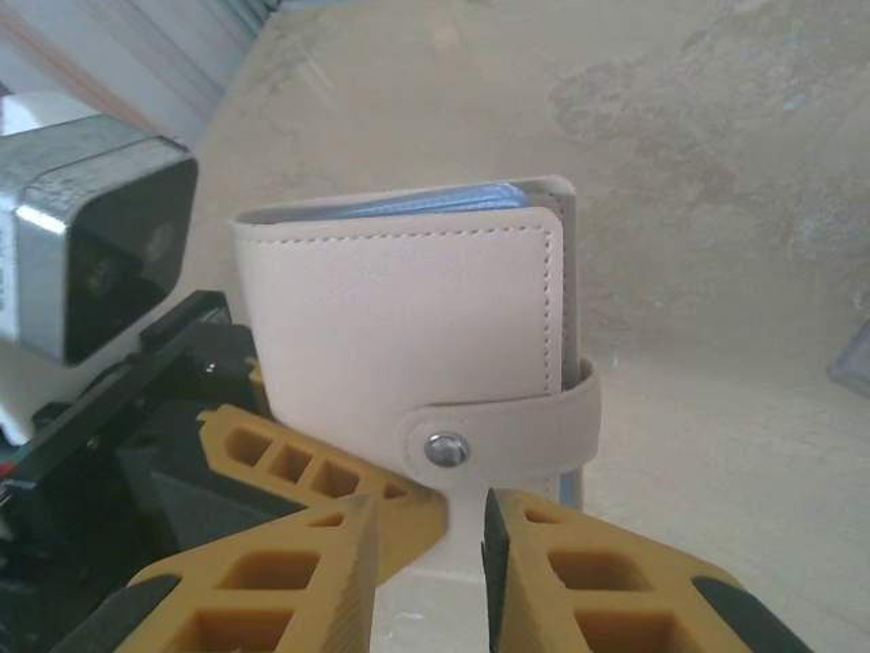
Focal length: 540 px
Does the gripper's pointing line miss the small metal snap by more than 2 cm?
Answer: Nope
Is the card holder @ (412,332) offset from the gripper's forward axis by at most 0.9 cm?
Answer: Nope
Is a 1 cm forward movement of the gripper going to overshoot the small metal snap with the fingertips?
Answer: Nope
